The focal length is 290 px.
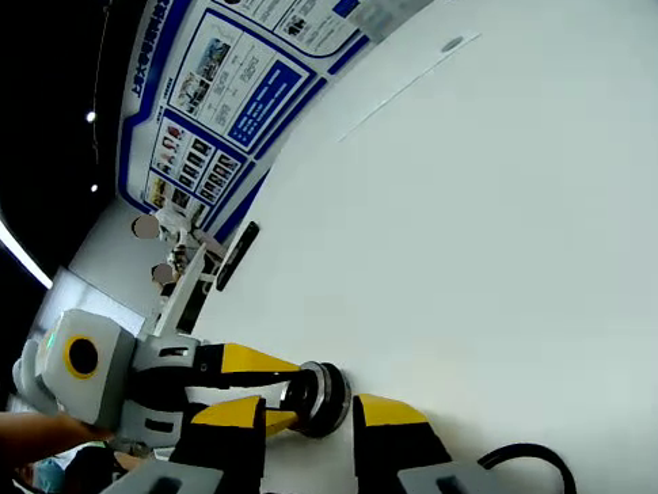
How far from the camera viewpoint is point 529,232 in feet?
0.348

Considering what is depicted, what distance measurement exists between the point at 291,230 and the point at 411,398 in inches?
12.02

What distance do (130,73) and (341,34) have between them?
208.8 cm

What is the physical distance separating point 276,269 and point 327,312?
160 millimetres

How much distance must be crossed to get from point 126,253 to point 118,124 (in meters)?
1.973

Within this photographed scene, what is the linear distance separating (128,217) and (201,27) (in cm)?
327.2

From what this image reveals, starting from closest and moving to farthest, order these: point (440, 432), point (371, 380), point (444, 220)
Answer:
point (440, 432)
point (371, 380)
point (444, 220)

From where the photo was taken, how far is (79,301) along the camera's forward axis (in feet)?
9.646

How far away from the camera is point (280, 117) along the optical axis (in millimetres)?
2276

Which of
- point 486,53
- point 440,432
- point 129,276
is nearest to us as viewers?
point 440,432

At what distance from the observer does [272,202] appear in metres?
0.607

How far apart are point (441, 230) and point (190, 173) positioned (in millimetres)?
3356

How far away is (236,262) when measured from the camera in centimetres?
55.2

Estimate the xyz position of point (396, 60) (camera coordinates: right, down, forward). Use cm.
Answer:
(13.5, -35.9, 45.8)

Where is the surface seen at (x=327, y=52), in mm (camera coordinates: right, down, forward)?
(15, -1426, 1757)

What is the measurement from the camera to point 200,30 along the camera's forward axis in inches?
64.68

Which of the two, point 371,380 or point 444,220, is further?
point 444,220

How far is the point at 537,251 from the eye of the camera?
9.8 cm

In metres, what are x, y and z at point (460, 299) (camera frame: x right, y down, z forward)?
(0.061, 0.023, 0.121)

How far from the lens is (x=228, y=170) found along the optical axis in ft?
9.362

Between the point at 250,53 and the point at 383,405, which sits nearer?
the point at 383,405

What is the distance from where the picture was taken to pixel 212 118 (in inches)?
92.70

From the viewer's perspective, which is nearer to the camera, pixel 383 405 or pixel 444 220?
pixel 383 405
